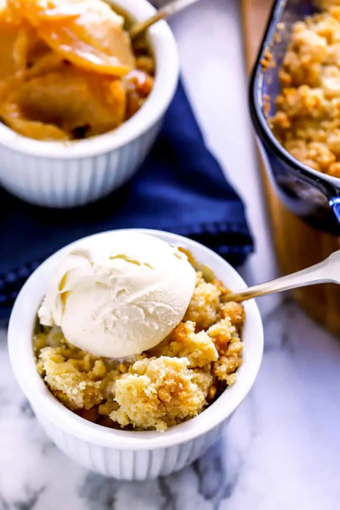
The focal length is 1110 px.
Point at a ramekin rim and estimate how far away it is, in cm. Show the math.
Position in the image: (132, 436)
Opposite edges: (14, 373), (257, 371)
Apparent size = sqrt((257 - 14)^2 + (373 - 371)^2) = 243 px
Real size ≈ 8.7 cm
Depth = focal length * real size / apparent size = 1110 * 8.7 / 243 = 39.7 cm
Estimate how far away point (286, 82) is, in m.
0.508
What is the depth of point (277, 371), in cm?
47.7
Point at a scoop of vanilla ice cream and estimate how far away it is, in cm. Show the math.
Position in the image: (119, 294)
Opposite edges: (40, 315), (194, 271)
Apparent size = sqrt((194 - 40)^2 + (315 - 271)^2) = 160 px
Real size ≈ 5.9 cm
Depth = focal length * real size / apparent size = 1110 * 5.9 / 160 = 40.9 cm
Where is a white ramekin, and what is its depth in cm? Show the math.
Position in the image: (128, 444)
Opposite edges: (18, 381), (246, 393)
Apparent size = sqrt((246 - 18)^2 + (393 - 381)^2) = 228 px
Real size ≈ 8.3 cm
Depth = focal length * real size / apparent size = 1110 * 8.3 / 228 = 40.4 cm
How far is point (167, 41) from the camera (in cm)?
50.4
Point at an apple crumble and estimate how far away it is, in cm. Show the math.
Position in the image: (151, 372)
Opposite edges: (54, 394), (241, 341)
Apparent size = sqrt((241 - 54)^2 + (394 - 341)^2) = 194 px
Real size ≈ 7.1 cm
Depth = focal length * real size / apparent size = 1110 * 7.1 / 194 = 40.6 cm
